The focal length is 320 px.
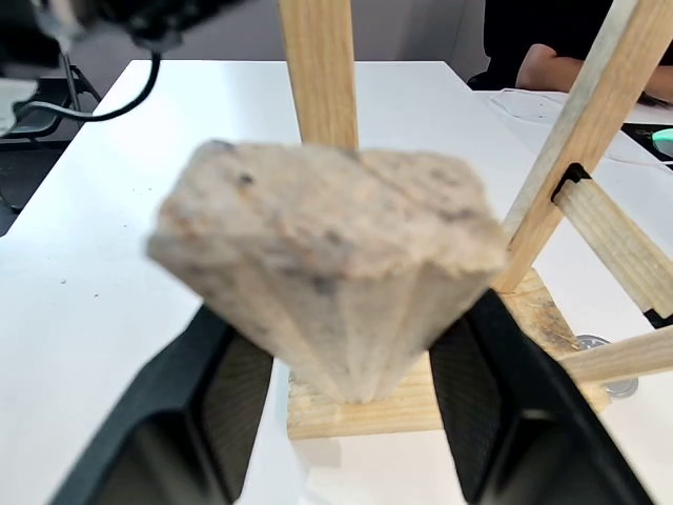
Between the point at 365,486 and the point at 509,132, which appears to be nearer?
the point at 365,486

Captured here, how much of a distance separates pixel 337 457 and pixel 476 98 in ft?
2.08

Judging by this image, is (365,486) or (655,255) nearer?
(655,255)

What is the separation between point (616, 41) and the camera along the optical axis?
14.3 centimetres

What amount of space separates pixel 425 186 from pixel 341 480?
0.700ft

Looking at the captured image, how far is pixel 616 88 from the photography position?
0.519 ft

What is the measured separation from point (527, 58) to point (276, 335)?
1021 mm

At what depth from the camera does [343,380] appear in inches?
3.67

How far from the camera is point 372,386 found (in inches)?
4.03

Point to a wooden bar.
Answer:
[330, 258]

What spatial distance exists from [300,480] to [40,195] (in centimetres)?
43.7

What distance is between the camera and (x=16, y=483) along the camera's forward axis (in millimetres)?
201

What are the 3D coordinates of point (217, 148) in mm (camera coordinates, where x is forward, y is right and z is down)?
(62, -24, -23)

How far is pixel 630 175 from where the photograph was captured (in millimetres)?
455

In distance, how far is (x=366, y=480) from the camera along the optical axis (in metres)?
0.21

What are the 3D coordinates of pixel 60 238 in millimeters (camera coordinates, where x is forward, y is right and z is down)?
(336, -296, -31)

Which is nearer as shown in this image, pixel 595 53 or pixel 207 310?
pixel 207 310

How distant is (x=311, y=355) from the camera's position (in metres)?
0.08
